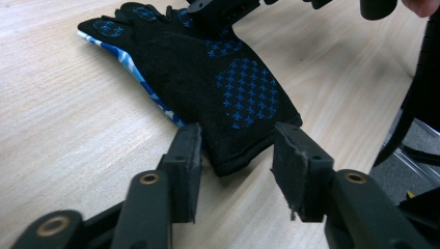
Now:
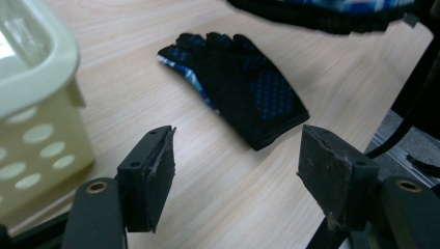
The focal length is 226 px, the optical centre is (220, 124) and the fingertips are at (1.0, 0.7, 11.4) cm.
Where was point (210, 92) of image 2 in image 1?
[156, 85]
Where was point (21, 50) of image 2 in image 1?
out of view
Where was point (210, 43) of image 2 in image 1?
[163, 17]
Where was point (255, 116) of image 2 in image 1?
[222, 125]
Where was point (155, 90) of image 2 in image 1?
[69, 84]
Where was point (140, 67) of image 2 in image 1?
[49, 52]
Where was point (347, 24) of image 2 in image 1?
out of view
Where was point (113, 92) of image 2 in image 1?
out of view
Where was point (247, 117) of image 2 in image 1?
[211, 126]
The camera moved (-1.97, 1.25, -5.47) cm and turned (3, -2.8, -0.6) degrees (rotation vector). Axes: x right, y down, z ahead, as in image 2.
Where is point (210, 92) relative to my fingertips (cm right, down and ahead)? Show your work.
Match in image 1: (156, 85)
Lens distortion: small
With the camera's turn undone = (156, 85) rotated by (-3, 2.8, 0.6) degrees = (169, 97)
Disparity in x = 169 − 210 = -41 px
Pixels from centre = 169 − 220 = -51 px
Depth = (focal length × move right − pixels from centre × move ahead) ÷ disparity = (226 × (-1.97) − (-51) × (-5.47)) ÷ (-41) = (-445.22 − 278.97) ÷ (-41) = -724.19 ÷ (-41) = 17.7 cm
Right of the camera = (x − centre x) × depth ÷ focal length = (210 − 220) × 17.7 ÷ 226 = -0.8 cm
Down from the camera = (y − centre y) × depth ÷ focal length = (92 − 124) × 17.7 ÷ 226 = -2.5 cm
From the fingertips = (right, down, depth) − fingertips = (-0.8, -2.5, 17.7) − (1.0, 0.7, 11.4) = (-1.8, -3.2, 6.3) cm
Would closing now pinch that exact spot? no
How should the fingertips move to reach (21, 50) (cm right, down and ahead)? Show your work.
Match in image 1: out of view, so can't triangulate
Depth ≈ 14.4 cm
Right of the camera = (x − centre x) × depth ÷ focal length = (21 − 220) × 14.4 ÷ 226 = -12.7 cm
Down from the camera = (y − centre y) × depth ÷ focal length = (50 − 124) × 14.4 ÷ 226 = -4.7 cm
From the fingertips = (right, down, depth) − fingertips = (-12.7, -4.7, 14.4) − (1.0, 0.7, 11.4) = (-13.7, -5.4, 3.0) cm
Would closing now pinch that exact spot? no
